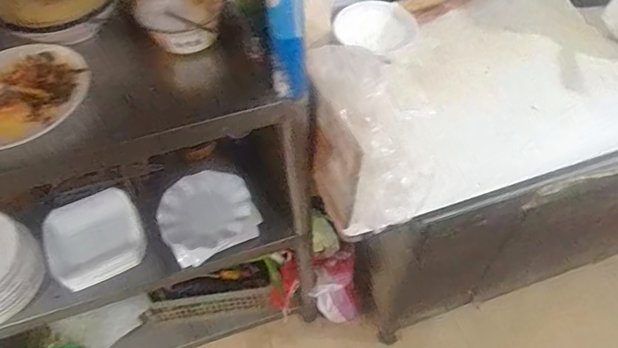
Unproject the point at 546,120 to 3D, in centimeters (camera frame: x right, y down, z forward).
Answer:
(52.1, -11.8, 104.9)

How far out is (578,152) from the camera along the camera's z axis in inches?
38.97

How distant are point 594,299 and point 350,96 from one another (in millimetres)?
1285

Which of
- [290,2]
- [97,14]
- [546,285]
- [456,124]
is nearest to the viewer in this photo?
[290,2]

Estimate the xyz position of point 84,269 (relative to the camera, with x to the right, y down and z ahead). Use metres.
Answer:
(-0.479, 0.203, 1.019)

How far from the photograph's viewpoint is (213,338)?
1462 millimetres

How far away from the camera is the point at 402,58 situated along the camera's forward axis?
3.776 ft

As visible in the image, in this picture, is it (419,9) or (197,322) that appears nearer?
(419,9)

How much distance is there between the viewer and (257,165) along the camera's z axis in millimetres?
1152

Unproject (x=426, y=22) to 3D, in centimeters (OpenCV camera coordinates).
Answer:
(31.1, -40.3, 127.1)

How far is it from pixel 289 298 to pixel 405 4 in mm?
891

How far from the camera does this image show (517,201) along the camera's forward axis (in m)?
1.033

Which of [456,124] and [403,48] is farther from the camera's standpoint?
[403,48]

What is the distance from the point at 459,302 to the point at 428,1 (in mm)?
892

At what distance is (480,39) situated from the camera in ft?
4.026

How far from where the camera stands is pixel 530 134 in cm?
102.6

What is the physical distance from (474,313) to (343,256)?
49.6 centimetres

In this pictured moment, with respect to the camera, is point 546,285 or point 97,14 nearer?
point 97,14

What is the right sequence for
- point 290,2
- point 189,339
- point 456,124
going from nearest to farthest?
point 290,2
point 456,124
point 189,339

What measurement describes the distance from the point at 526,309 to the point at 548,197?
71.6 cm

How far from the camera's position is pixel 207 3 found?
33.75 inches

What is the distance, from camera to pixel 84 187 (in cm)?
111.7

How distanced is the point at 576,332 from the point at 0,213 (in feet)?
5.562
